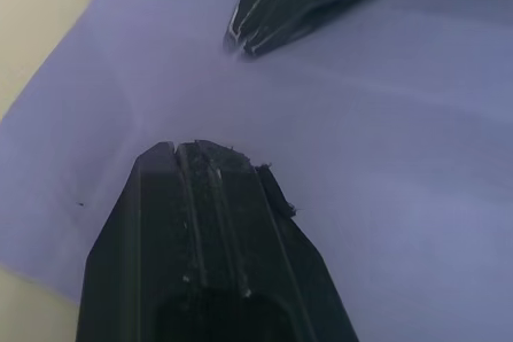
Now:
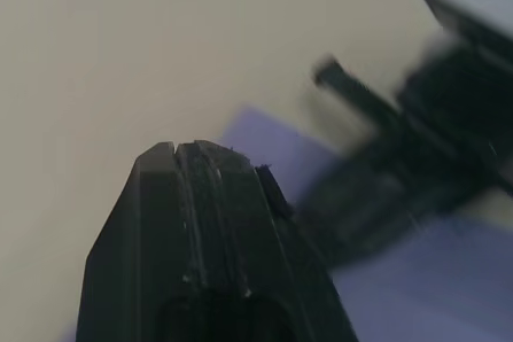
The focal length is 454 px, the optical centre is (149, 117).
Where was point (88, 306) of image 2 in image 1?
on the gripper
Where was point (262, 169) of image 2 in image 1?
on the gripper
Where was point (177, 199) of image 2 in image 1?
on the gripper
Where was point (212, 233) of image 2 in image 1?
on the gripper
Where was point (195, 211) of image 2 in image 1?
on the gripper
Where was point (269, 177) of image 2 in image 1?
on the gripper
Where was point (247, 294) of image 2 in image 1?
on the gripper
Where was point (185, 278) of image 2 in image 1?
on the gripper
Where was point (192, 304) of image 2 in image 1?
on the gripper
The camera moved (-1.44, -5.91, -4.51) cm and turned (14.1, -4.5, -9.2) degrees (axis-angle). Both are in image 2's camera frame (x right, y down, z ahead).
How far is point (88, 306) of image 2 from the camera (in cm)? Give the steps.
Same point in image 1: it moves with the camera, so can't triangulate
Depth ≈ 6.0 cm
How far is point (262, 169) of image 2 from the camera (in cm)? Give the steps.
Same point in image 1: it moves with the camera, so can't triangulate
Depth ≈ 7.5 cm
